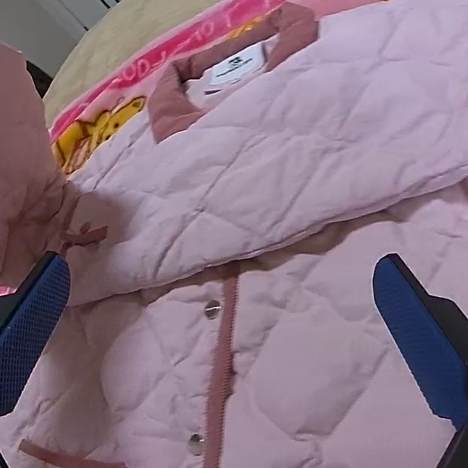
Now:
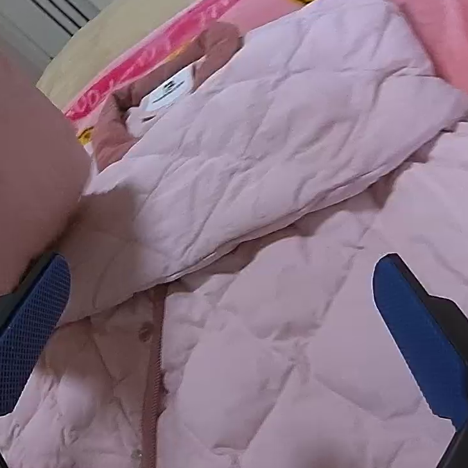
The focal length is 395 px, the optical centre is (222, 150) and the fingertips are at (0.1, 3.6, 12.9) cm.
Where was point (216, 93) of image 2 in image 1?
[301, 71]
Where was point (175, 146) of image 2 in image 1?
[255, 120]
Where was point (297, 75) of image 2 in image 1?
[392, 63]
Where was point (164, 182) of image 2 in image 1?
[245, 155]
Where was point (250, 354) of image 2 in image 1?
[340, 336]
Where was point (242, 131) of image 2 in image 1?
[334, 112]
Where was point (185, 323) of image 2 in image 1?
[264, 302]
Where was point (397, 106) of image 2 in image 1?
out of view
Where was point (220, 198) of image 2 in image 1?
[312, 175]
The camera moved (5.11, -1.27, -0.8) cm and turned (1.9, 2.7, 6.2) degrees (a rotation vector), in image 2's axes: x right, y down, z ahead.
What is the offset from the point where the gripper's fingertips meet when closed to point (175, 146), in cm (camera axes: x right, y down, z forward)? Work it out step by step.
In image 1: (255, 120)
Lens distortion: small
Corrected for the turn = (255, 120) rotated by (-1.9, -2.7, -6.2) degrees = (234, 131)
Disparity in x = 234 - 175 = 59 px
Pixels from centre = 234 - 222 = 12 px
Depth = (focal length * move right - pixels from centre * move ahead) / disparity = (395 * 5.11 - 12 * (-0.8)) / 59 = (2018.45 - (-9.6)) / 59 = 2028.05 / 59 = 34.4 cm
Right of the camera = (x - centre x) * depth / focal length = (175 - 222) * 34.4 / 395 = -4.1 cm
Down from the camera = (y - centre y) * depth / focal length = (146 - 150) * 34.4 / 395 = -0.3 cm
Offset = (right, down, depth) - fingertips = (-4.1, -0.3, 34.4) - (0.1, 3.6, 12.9) = (-4.2, -3.9, 21.5) cm
Between the fingers? no
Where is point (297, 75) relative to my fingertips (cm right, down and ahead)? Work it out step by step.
In image 1: (392, 63)
Lens distortion: too large to triangulate
Depth by eye ~ 28.9 cm
Right of the camera ~ 5.7 cm
Down from the camera ~ -5.6 cm
Offset = (right, down, depth) - fingertips = (5.7, -5.6, 28.9) - (0.1, 3.6, 12.9) = (5.6, -9.2, 16.0) cm
Between the fingers? no
